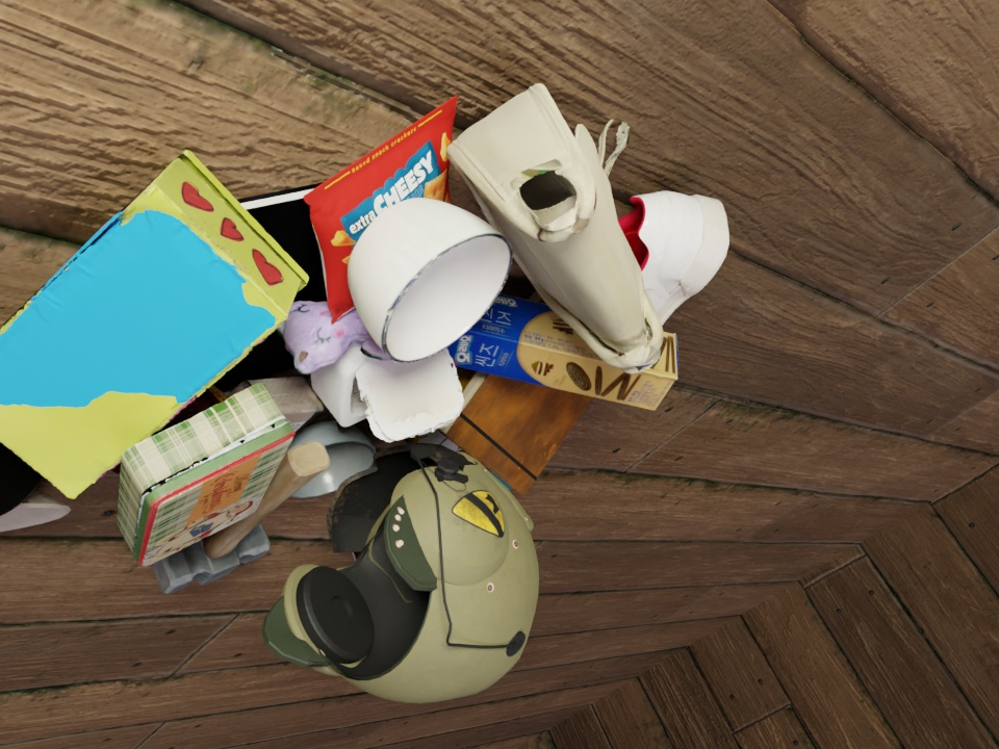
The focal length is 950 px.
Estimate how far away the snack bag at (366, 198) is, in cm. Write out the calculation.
Opposite edges: (456, 97), (333, 318)
Real span parallel to the image plane ≈ 18.2 cm
Span in the image = √((456 − 333)² + (318 − 97)²) = 253 px
Depth = focal length × real span ÷ span in the image = 950 × 18.2 ÷ 253 = 68.3 cm
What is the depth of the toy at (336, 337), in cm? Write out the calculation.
Opposite edges: (287, 349), (381, 350)
Real span parallel to the image plane ≈ 7.4 cm
Span in the image = √((381 − 287)² + (350 − 349)²) = 94 px
Depth = focal length × real span ÷ span in the image = 950 × 7.4 ÷ 94 = 74.8 cm
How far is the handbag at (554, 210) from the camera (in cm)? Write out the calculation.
Opposite edges: (490, 112), (660, 356)
Real span parallel to the image plane ≈ 21.1 cm
Span in the image = √((660 − 490)² + (356 − 112)²) = 297 px
Depth = focal length × real span ÷ span in the image = 950 × 21.1 ÷ 297 = 67.5 cm
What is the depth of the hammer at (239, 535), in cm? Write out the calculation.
Opposite edges: (166, 593), (329, 455)
Real span parallel to the image plane ≈ 20.5 cm
Span in the image = √((329 − 166)² + (593 − 455)²) = 214 px
Depth = focal length × real span ÷ span in the image = 950 × 20.5 ÷ 214 = 91.0 cm
